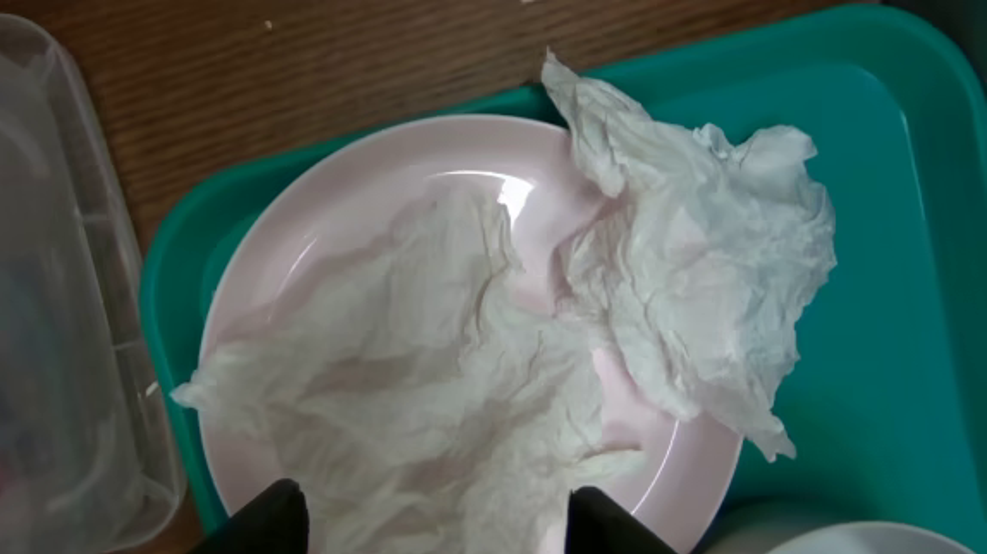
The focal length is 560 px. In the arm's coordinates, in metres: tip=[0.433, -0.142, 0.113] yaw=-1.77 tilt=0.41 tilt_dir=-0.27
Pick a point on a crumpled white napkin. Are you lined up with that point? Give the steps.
Crumpled white napkin: pixel (454, 405)
Going straight down, the gripper lands at: (426, 388)
Gap right in the image ~ 0.010 m
Gap up in the image ~ -0.006 m
Image right, in the arm's axes = (cos(yaw), sin(yaw)) = (cos(-1.77), sin(-1.77)) = (-0.198, -0.980)
Image up, in the arm's axes = (-sin(yaw), cos(yaw)) = (0.980, -0.198)
Move = gap right * image right + gap up * image up = 0.010 * (-0.198, -0.980) + (-0.006) * (0.980, -0.198) = (-0.008, -0.009) m
New position = tip + move = (0.433, -0.142) + (-0.008, -0.009) = (0.425, -0.151) m
Length of the move = sqrt((-0.008)**2 + (-0.009)**2) = 0.012 m
Lined up (within 0.02 m)? 0.012 < 0.02, so yes
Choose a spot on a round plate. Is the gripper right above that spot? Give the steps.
Round plate: pixel (318, 226)
Going straight down, the gripper lands at: (426, 388)
Gap right in the image ~ -0.037 m
Gap up in the image ~ 0.057 m
Image right, in the arm's axes = (cos(yaw), sin(yaw)) = (cos(-1.77), sin(-1.77)) = (-0.198, -0.980)
Image up, in the arm's axes = (-sin(yaw), cos(yaw)) = (0.980, -0.198)
Move = gap right * image right + gap up * image up = -0.037 * (-0.198, -0.980) + 0.057 * (0.980, -0.198) = (0.063, 0.025) m
New position = tip + move = (0.433, -0.142) + (0.063, 0.025) = (0.496, -0.117) m
Length of the move = sqrt(0.063**2 + 0.025**2) = 0.068 m
Lined up (within 0.02 m)? 0.068 >= 0.02, so no
